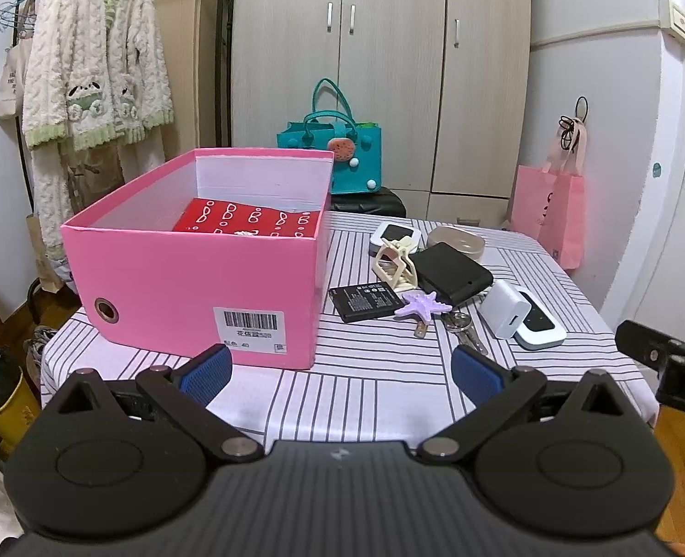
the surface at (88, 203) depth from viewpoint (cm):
122
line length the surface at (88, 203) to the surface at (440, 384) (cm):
162
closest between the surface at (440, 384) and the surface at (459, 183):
surface at (440, 384)
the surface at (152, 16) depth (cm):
78
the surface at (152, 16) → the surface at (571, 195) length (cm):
144
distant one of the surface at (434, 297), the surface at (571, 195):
surface at (571, 195)
